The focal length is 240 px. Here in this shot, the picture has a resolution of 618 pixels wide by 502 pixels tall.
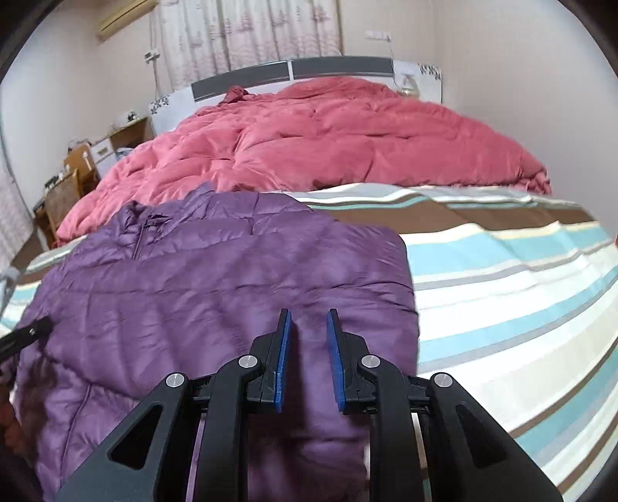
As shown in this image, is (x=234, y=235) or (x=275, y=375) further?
(x=234, y=235)

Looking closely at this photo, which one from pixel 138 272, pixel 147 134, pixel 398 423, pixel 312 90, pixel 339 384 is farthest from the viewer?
pixel 147 134

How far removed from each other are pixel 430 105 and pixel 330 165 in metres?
0.764

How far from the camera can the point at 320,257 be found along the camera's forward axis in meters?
0.180

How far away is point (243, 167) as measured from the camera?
1.505ft

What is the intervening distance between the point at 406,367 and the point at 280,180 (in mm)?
386

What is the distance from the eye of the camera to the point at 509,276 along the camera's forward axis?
0.584 ft

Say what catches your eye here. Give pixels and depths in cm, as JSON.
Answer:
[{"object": "grey-panelled headboard", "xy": [293, 71], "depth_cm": 162.4}]

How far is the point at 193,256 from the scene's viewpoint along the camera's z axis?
0.208 metres

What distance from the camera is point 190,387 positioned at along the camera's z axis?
0.206 feet

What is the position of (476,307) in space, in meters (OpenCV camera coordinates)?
(0.143, 0.043, 0.165)

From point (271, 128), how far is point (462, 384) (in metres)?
0.688

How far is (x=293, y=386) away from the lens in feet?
0.335

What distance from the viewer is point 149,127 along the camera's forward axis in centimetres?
184.0

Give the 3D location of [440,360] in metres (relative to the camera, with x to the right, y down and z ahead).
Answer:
(0.093, 0.073, 0.140)

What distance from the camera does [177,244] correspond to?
0.743 ft

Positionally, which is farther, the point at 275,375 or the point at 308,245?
the point at 308,245

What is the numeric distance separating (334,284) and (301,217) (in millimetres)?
89
